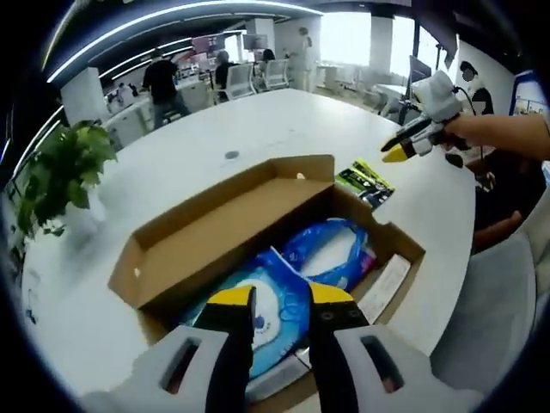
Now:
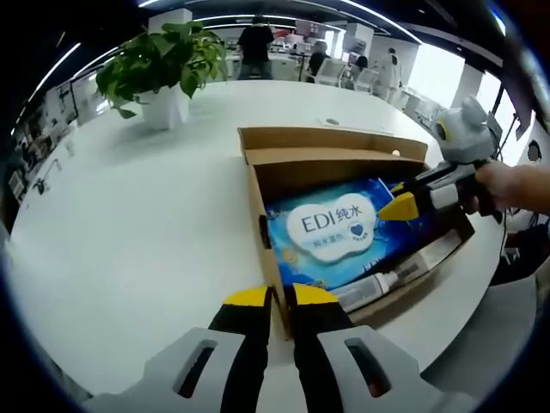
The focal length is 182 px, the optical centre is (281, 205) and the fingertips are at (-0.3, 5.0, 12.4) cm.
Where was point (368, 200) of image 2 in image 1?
[266, 277]
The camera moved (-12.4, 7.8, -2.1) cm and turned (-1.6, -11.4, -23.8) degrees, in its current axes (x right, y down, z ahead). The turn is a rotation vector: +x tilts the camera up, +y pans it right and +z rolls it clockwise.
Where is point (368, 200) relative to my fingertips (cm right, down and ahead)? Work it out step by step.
In image 1: (266, 277)
Lens distortion: too large to triangulate
Depth: about 21.4 cm
Right of the camera: about 11.1 cm
Down from the camera: about -0.5 cm
From the fingertips = (right, down, depth) - fingertips = (11.1, -0.5, 21.4) - (-0.3, 5.0, 12.4) = (11.4, -5.5, 9.0) cm
Between the fingers? no
